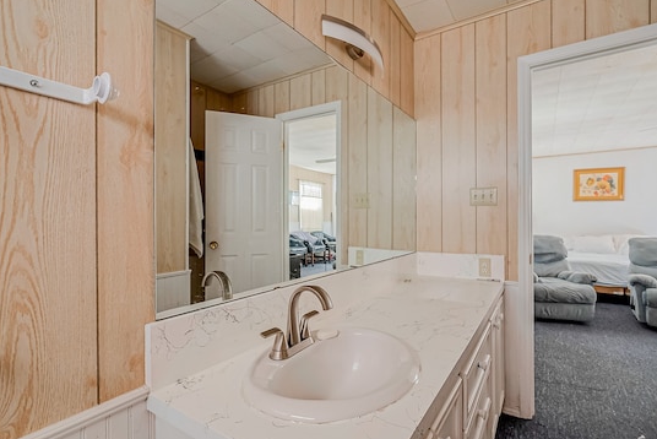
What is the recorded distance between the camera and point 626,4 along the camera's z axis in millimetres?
1518

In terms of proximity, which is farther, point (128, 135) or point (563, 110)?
point (563, 110)

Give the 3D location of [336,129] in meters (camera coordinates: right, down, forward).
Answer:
(0.04, -0.42, 1.50)

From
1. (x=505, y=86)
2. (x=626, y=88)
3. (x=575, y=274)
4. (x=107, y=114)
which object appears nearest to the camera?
(x=107, y=114)

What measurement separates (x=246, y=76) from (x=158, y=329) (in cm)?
78

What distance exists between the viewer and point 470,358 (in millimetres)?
1041

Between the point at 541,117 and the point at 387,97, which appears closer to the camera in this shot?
the point at 387,97

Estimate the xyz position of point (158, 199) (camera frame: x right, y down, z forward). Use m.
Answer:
(-0.40, -0.05, 0.81)

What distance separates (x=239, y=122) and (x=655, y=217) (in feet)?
22.7

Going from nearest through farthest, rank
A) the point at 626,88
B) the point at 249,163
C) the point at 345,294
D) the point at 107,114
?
the point at 107,114
the point at 249,163
the point at 345,294
the point at 626,88

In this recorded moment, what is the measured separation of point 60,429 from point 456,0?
2.32 metres

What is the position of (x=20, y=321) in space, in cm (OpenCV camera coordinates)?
(-54, 18, 62)

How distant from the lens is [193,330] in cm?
85

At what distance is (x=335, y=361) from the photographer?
1017 mm

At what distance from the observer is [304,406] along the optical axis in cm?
64

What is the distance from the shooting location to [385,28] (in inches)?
71.2

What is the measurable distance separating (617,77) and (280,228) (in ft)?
11.6

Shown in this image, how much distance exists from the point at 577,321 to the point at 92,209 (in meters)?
4.34

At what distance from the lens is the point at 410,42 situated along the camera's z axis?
2.11 meters

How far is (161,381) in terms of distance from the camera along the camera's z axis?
0.79 metres

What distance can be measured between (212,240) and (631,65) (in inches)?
142

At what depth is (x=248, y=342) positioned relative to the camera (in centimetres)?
98

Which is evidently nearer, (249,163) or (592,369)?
(249,163)
